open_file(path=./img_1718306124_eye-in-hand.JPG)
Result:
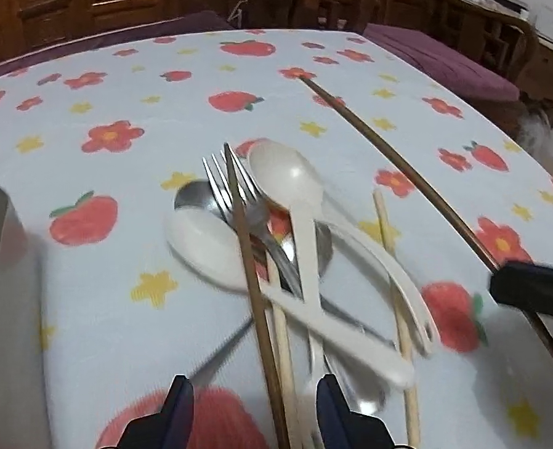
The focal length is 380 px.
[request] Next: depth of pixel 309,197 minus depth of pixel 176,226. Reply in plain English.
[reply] Compared with pixel 176,226, pixel 309,197 is farther from the lens by 3.4cm.
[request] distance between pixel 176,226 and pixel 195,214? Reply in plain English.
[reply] The straight-line distance between pixel 176,226 and pixel 195,214 is 1.2cm.
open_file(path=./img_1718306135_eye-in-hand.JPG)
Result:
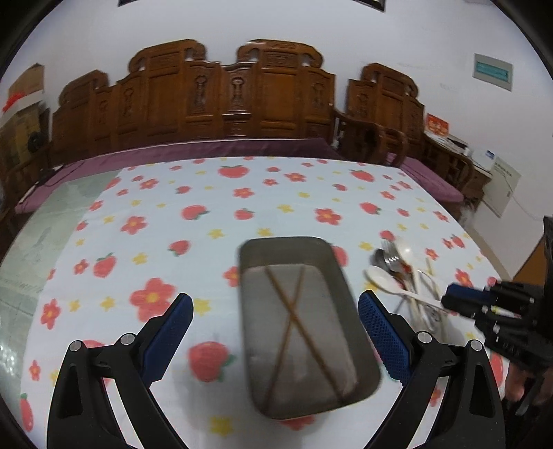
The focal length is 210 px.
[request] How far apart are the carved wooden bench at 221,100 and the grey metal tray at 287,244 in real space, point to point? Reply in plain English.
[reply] A string stretched from the carved wooden bench at 221,100 to the grey metal tray at 287,244 would measure 113.0cm.
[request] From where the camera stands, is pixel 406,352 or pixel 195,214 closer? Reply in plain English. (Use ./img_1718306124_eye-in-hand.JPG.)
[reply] Of pixel 406,352 and pixel 195,214, nearest the camera position is pixel 406,352.
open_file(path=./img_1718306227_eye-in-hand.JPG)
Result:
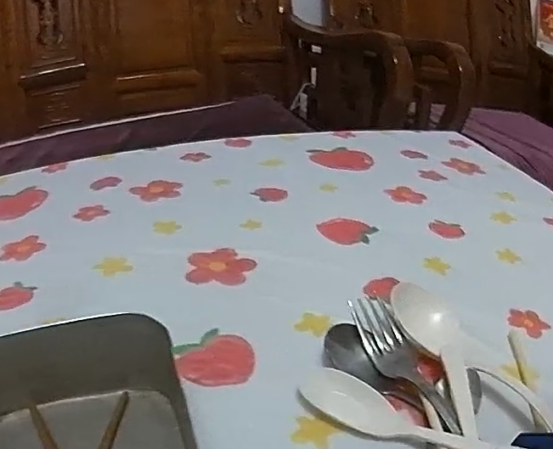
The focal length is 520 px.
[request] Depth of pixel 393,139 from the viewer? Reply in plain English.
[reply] The scene depth at pixel 393,139 is 73.4cm.
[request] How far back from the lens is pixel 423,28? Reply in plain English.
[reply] The scene depth at pixel 423,28 is 141.5cm.
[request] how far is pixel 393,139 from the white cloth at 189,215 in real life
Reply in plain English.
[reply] The vector from the white cloth at 189,215 to pixel 393,139 has a length of 36.7cm.
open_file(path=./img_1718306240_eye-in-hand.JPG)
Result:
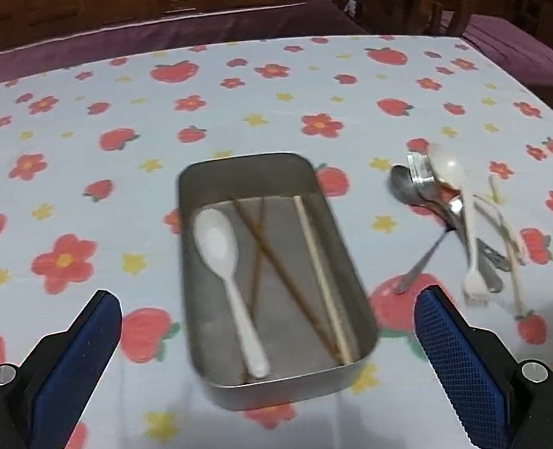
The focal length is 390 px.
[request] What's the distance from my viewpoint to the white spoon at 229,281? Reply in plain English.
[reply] The z-distance from the camera to the white spoon at 229,281 is 31.7cm.
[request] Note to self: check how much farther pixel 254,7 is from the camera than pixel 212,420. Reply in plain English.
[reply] From the camera, pixel 254,7 is more distant than pixel 212,420 by 93.3cm.
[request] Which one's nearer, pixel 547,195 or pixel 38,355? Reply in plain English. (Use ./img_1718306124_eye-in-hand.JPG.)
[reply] Looking at pixel 547,195 and pixel 38,355, what sits nearer the lens is pixel 38,355.
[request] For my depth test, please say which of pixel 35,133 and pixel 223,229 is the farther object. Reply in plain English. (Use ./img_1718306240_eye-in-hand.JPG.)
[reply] Between pixel 35,133 and pixel 223,229, the one lying at greater depth is pixel 35,133.
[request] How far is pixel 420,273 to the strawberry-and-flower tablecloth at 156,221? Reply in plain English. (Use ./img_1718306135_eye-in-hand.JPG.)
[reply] The estimated distance from the strawberry-and-flower tablecloth at 156,221 to pixel 420,273 is 50.2cm.
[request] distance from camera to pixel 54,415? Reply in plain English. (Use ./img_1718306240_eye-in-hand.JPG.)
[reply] The camera is separated from pixel 54,415 by 6.9cm.
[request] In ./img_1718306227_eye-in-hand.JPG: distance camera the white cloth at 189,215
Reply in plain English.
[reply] Along the camera's viewing axis, the white cloth at 189,215 is 48.6cm out.
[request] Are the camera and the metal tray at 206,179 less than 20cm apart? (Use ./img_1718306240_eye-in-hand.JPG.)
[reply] no
